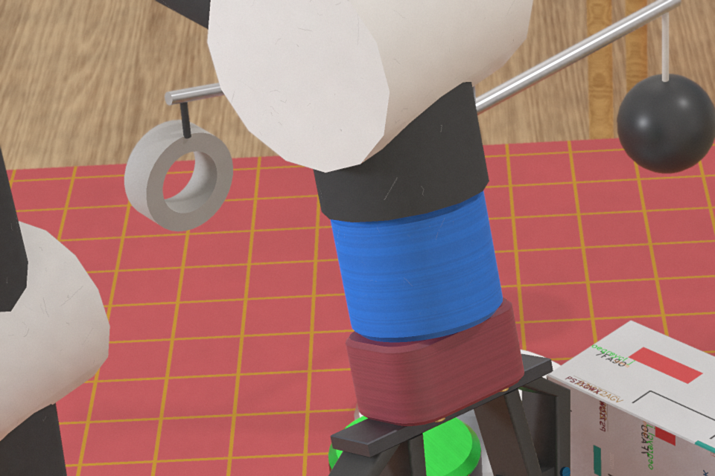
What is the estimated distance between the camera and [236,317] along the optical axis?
149.7cm

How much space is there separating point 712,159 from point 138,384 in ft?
1.430

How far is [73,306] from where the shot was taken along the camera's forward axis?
1.113 m

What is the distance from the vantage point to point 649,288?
4.904 ft

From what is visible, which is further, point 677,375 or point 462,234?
point 677,375

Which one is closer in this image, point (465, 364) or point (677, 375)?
point (465, 364)

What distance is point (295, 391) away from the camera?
56.01 inches

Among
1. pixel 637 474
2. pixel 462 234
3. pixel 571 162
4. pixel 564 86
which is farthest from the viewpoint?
pixel 564 86

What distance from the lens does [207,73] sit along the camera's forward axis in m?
3.434

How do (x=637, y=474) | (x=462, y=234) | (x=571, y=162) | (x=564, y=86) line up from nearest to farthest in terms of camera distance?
1. (x=462, y=234)
2. (x=637, y=474)
3. (x=571, y=162)
4. (x=564, y=86)

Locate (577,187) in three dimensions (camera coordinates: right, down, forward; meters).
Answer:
(0.145, -0.033, 1.610)

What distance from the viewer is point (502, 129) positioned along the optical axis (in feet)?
10.601

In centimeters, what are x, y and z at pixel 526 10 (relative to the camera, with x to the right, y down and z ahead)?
(6.4, -8.6, 92.7)

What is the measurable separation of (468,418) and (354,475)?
0.441m

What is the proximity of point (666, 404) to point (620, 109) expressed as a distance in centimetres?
20.8

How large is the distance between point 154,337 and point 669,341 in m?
0.344

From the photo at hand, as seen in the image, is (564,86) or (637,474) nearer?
(637,474)

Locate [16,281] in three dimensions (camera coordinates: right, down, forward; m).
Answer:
(-0.153, 0.020, 1.094)

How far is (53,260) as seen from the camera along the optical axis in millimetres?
1117

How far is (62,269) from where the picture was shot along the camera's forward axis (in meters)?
1.116

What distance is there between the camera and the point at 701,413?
123.9cm

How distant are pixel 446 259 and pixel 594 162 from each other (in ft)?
2.417

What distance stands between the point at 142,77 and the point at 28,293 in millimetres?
2353
